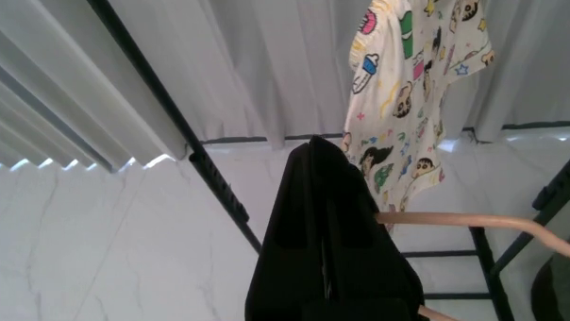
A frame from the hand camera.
<question>So which is further, the surface at (235, 6) or the surface at (173, 213)?</question>
<answer>The surface at (173, 213)</answer>
<question>How far is the surface at (154, 228) from where the picture was taken, in m?</question>
<answer>1.39 meters</answer>
<question>What is the distance between the camera and the surface at (70, 63), in m?</question>
<answer>1.19 meters</answer>
<question>For this image, is the surface at (131, 111) less than 3 meters away from the camera? Yes or no?</question>
<answer>Yes</answer>
